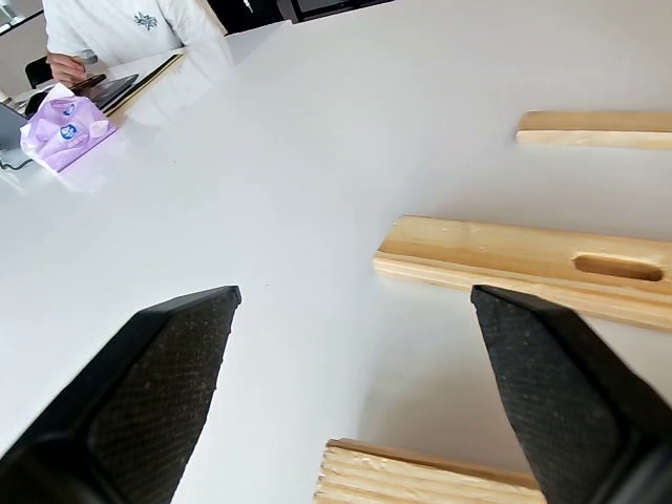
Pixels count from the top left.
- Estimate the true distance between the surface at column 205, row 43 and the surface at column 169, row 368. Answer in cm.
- 89.3 centimetres.
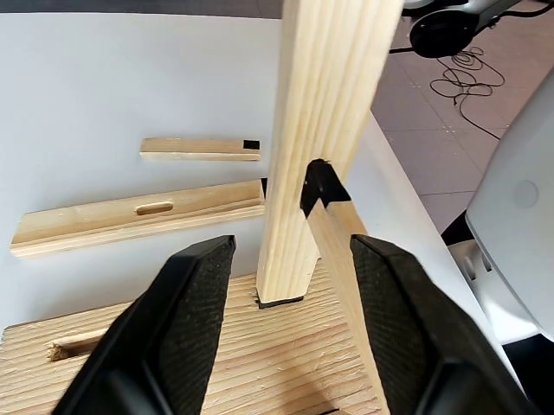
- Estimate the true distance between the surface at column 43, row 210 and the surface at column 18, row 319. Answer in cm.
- 9.7 centimetres.
